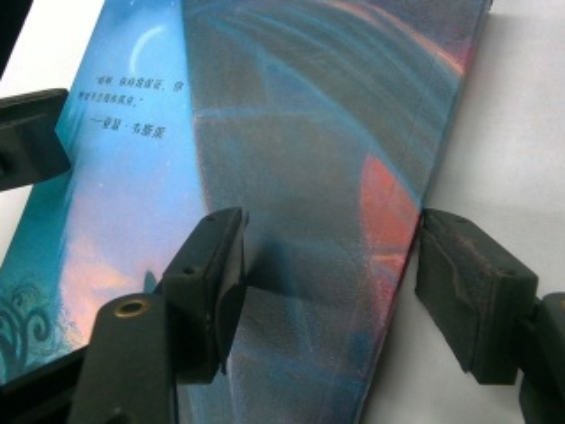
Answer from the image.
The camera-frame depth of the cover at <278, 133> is 9.9 centimetres.
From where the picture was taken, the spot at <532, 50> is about 10.5 centimetres away.
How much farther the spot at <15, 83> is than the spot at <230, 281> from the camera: 26.9 centimetres.
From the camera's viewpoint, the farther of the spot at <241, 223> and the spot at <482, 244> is the spot at <241, 223>.
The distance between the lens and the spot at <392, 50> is 9.1 centimetres.
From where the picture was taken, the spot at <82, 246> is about 14.5 centimetres away.
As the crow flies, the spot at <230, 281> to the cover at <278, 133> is 4.1 centimetres.
